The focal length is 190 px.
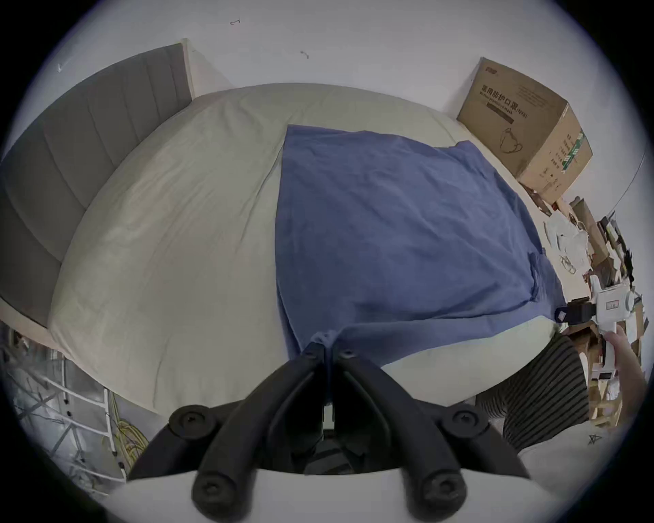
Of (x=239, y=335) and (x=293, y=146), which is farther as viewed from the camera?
(x=293, y=146)

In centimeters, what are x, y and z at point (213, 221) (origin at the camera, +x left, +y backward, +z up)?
(15.2, -22.7, 5.5)

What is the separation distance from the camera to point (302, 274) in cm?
20.5

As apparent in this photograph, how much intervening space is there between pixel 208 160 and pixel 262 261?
0.260m

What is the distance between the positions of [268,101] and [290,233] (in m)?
0.586

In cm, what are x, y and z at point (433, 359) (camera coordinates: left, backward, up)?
(-12.1, -18.2, -11.0)

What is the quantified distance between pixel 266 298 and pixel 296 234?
3.32 inches

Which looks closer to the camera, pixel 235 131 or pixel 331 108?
pixel 235 131

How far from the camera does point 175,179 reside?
0.263 m

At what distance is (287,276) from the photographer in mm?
202

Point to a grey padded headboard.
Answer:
[89,142]

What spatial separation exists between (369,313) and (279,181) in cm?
22.3

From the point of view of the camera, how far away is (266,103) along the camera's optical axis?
1.527 ft

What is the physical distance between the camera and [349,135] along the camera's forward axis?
0.364 metres

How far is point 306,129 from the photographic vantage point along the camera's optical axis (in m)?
0.365

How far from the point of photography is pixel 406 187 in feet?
0.979

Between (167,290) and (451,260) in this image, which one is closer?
(167,290)

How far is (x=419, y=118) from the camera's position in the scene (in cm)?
56.0
